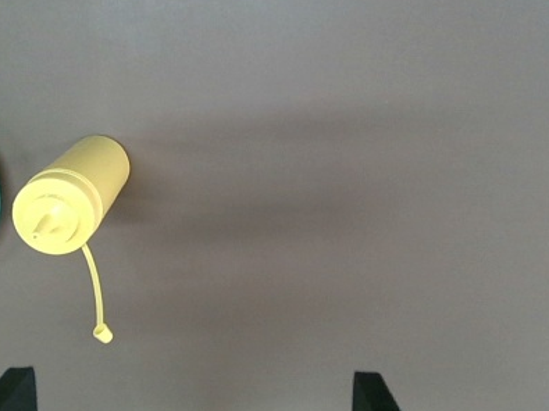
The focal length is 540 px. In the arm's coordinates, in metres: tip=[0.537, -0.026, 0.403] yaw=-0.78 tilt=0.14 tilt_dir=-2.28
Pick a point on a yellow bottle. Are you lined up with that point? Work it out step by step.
Yellow bottle: pixel (70, 211)
Where the gripper would land: (216, 146)
Offset right in the picture ≈ -0.106 m
Offset up in the picture ≈ -0.018 m
Picture right, in the arm's axes = (cos(yaw), sin(yaw)) = (cos(-0.78), sin(-0.78)) = (0.711, -0.703)
Picture up, in the arm's axes = (-sin(yaw), cos(yaw)) = (0.703, 0.711)
Move = offset right × picture right + offset up × picture up = -0.106 × (0.711, -0.703) + (-0.018) × (0.703, 0.711) = (-0.088, 0.062) m
New position = tip + move = (0.537, -0.026) + (-0.088, 0.062) = (0.449, 0.036) m
Distance to move = √((-0.088)² + 0.062²) = 0.108 m
Lined up (within 0.02 m)? 0.108 ≥ 0.02, so no
